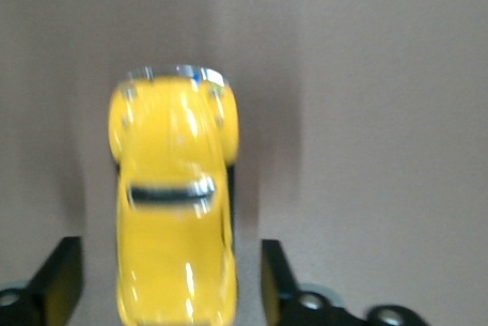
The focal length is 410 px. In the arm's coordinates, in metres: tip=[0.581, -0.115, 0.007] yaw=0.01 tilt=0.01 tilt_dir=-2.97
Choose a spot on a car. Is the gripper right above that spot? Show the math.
Car: pixel (174, 222)
Where the gripper would land: (174, 256)
Offset right in the picture ≈ 0.003 m
Offset up in the picture ≈ 0.028 m
Picture right, in the arm's axes = (cos(yaw), sin(yaw)) = (cos(0.01), sin(0.01)) = (1.000, 0.010)
Picture up, in the arm's axes = (-sin(yaw), cos(yaw)) = (-0.010, 1.000)
Move = offset right * picture right + offset up * picture up = 0.003 * (1.000, 0.010) + 0.028 * (-0.010, 1.000) = (0.003, 0.028) m
New position = tip + move = (0.581, -0.115) + (0.003, 0.028) = (0.584, -0.087) m
Distance to move = sqrt(0.003^2 + 0.028^2) = 0.028 m
Lined up (within 0.02 m)? 0.028 >= 0.02, so no
